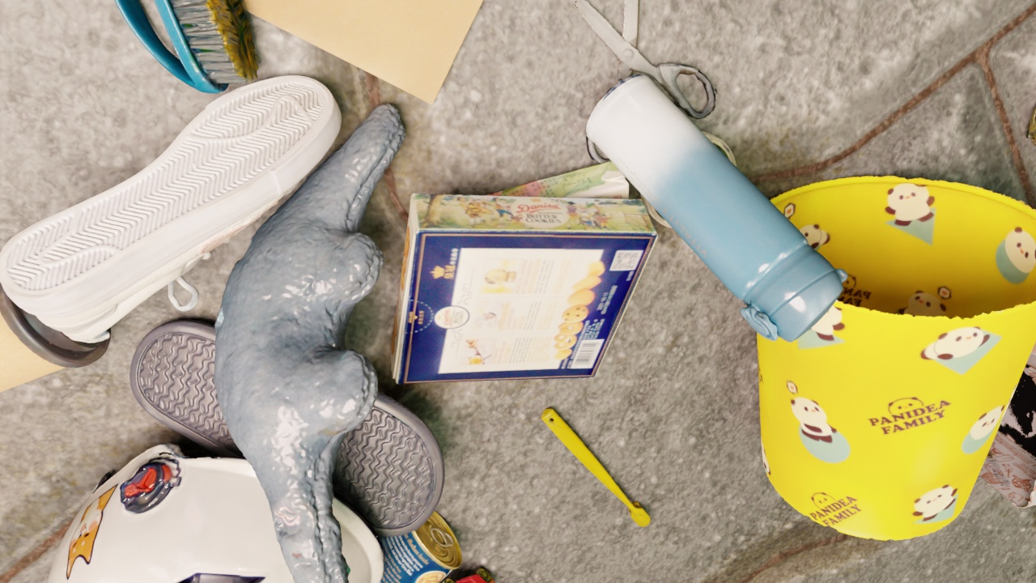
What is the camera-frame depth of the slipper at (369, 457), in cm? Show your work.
Edges: (138, 344), (439, 495)
True size parallel to the image plane ≈ 28.2 cm
Apparent size = √((439 - 138)² + (495 - 344)²) = 337 px
Focal length ≈ 740 px
Distance = focal length × true size / apparent size = 740 × 28.2 / 337 = 61.9 cm
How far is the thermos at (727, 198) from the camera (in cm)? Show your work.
Edges: (599, 100), (818, 321)
True size parallel to the image plane ≈ 22.4 cm
Apparent size = √((818 - 599)² + (321 - 100)²) = 311 px
Distance = focal length × true size / apparent size = 740 × 22.4 / 311 = 53.3 cm
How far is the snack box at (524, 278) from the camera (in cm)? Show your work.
Edges: (401, 266), (645, 265)
True size parallel to the image plane ≈ 19.5 cm
Apparent size = √((645 - 401)² + (266 - 265)²) = 244 px
Distance = focal length × true size / apparent size = 740 × 19.5 / 244 = 59.1 cm
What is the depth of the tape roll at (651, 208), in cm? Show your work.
Edges: (650, 217), (726, 142)
True size parallel to the image plane ≈ 9.1 cm
Apparent size = √((726 - 650)² + (217 - 142)²) = 107 px
Distance = focal length × true size / apparent size = 740 × 9.1 / 107 = 62.9 cm
